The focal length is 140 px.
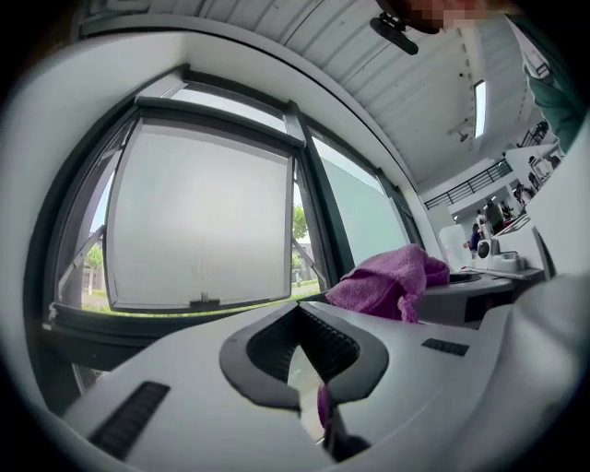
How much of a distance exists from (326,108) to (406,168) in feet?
6.612

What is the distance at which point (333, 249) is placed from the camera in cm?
49.9

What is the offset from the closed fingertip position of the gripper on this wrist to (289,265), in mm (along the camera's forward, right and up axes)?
(523, -42, -89)

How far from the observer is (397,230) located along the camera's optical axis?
1488 mm

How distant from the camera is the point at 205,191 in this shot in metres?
0.471

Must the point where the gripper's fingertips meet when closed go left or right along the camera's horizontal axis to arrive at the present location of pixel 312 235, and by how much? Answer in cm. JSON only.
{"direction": "right", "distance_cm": 5.9}

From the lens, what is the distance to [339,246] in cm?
49.2

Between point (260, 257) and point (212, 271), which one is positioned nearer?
point (212, 271)

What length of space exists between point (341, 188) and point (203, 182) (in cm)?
82.1

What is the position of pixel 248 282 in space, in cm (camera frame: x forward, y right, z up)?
(51.7, -18.8, -19.0)

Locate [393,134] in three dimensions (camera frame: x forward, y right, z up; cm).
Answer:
(153.8, 142.2, 147.6)

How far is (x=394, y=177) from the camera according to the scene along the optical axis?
6.925 feet

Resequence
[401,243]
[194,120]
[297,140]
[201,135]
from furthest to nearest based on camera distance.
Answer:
[401,243], [297,140], [201,135], [194,120]

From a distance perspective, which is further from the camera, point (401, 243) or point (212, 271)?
point (401, 243)

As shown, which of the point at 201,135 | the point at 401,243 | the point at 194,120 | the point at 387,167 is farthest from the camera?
the point at 387,167

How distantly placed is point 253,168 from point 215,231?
1.132 ft

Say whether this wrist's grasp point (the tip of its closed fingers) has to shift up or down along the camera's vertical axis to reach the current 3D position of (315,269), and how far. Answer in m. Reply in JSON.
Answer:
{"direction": "down", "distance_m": 0.085}

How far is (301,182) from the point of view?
634 millimetres

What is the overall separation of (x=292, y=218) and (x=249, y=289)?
0.372 metres

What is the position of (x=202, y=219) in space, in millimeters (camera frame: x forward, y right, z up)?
(454, -344, 53)

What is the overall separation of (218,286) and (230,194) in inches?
14.10

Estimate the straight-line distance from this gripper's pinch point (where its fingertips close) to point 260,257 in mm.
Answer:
482

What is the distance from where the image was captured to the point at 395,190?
2.370 m

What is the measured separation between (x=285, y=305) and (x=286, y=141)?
0.713 meters

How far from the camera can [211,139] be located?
47.9 cm

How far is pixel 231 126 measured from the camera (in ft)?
1.521
